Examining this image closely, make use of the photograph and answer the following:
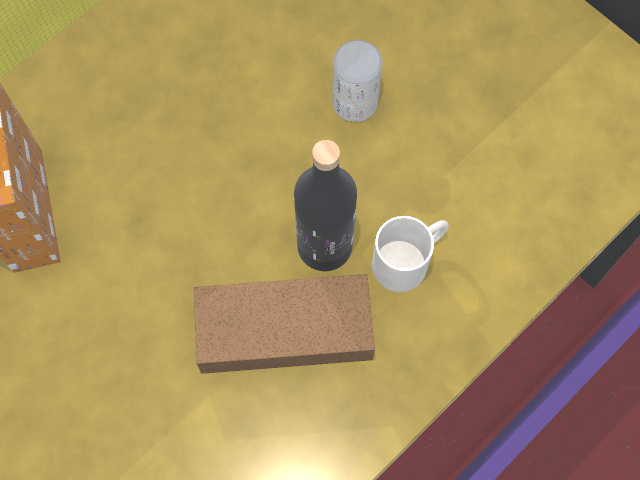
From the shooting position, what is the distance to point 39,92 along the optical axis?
144.5cm

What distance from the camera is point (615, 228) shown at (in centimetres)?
137.2

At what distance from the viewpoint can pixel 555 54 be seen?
57.74 inches

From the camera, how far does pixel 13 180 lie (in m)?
1.172

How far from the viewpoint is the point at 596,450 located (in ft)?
6.758

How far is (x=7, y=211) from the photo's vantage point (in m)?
1.169

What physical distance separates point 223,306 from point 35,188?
0.964 feet

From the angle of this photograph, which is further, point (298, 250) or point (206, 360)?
point (298, 250)

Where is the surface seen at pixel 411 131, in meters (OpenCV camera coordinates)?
(0.132, -0.156, 1.423)

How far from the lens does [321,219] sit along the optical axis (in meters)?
1.172

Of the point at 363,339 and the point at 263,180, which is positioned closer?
the point at 363,339

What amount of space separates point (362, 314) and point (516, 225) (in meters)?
0.269

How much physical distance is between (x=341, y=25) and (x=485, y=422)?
976 mm

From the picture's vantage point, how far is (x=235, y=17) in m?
1.488

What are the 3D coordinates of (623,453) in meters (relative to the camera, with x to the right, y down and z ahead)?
(0.632, 0.444, 2.058)

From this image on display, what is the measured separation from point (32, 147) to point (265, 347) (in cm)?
42.5
